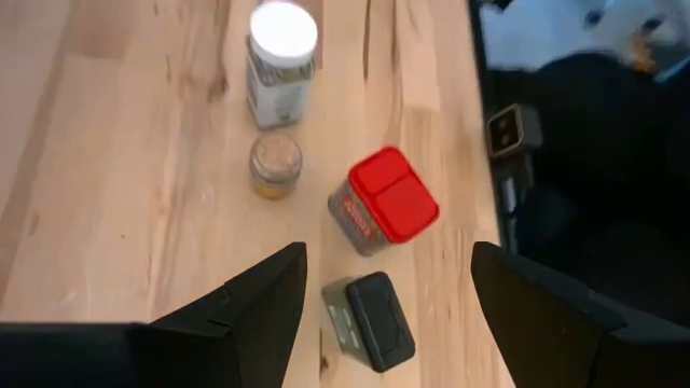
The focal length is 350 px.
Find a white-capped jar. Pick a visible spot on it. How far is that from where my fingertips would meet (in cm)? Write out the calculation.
Where the fingertips would meet: pixel (380, 258), depth ≈ 11.0 cm
White-capped jar: pixel (284, 32), depth ≈ 23.2 cm
Ahead = object depth - fingertip depth = 23.2 - 11.0 = 12.2 cm
Right of the fingertips ≈ -5.3 cm
Down from the fingertips ≈ -12.9 cm
Distance = sqrt(ahead^2 + right^2 + down^2) = sqrt(12.2^2 + (-5.3)^2 + (-12.9)^2) = 18.5 cm
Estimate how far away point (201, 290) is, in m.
0.275
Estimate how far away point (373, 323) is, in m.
0.220
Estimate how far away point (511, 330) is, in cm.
8.0
